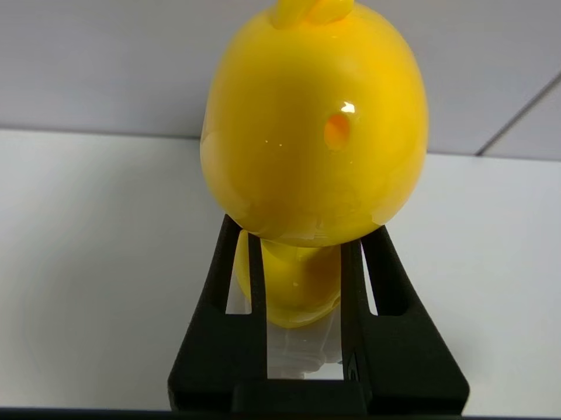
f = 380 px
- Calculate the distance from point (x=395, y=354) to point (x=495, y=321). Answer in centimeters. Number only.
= 15.6
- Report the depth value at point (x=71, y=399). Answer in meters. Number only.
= 0.176
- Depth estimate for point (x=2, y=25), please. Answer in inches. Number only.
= 6.3
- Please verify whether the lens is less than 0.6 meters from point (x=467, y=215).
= yes
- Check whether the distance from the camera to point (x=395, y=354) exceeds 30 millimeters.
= yes
